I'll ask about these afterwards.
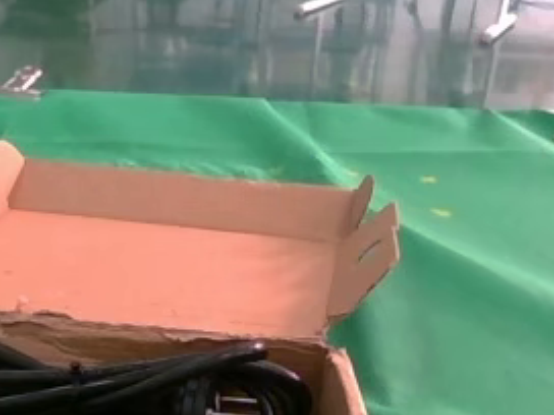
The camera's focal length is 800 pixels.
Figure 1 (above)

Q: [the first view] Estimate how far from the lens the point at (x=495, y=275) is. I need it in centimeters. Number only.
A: 47.4
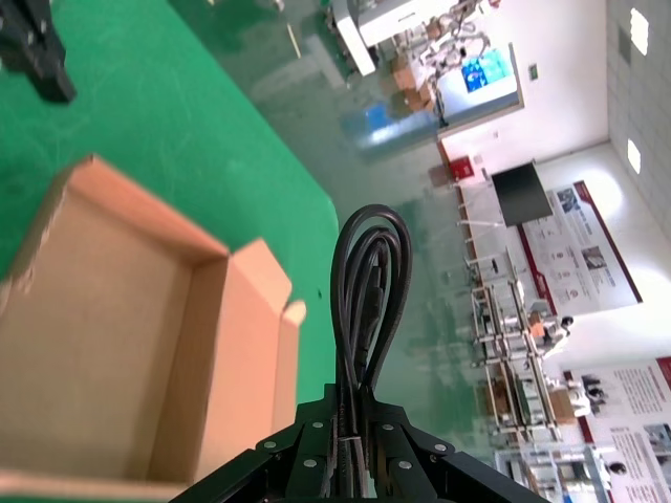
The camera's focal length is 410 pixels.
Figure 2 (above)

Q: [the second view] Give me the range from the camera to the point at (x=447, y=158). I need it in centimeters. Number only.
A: 686.9
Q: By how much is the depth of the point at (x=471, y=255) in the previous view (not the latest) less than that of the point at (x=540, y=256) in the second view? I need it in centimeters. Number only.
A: 523.0
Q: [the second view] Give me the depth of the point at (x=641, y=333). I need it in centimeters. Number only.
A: 465.0
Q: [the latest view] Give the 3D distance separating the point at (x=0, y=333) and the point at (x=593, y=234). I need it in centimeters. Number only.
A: 647.3
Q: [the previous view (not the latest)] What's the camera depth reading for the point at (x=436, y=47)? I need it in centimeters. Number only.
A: 330.5
